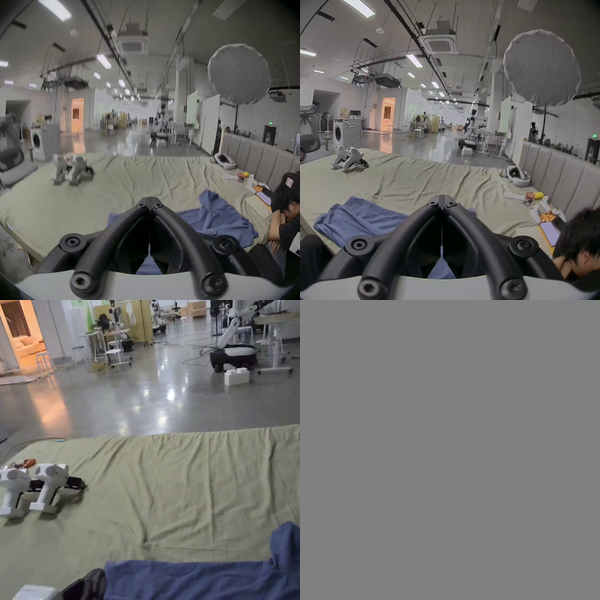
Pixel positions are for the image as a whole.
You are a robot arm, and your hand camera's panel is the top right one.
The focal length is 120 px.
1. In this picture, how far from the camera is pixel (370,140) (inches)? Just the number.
160.1
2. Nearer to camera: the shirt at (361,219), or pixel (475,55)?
shirt at (361,219)
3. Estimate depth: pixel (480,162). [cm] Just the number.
310.6
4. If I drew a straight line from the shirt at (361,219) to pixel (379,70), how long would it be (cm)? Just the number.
848.2
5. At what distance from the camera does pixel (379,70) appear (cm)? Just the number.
553.6
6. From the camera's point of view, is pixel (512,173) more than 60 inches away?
no
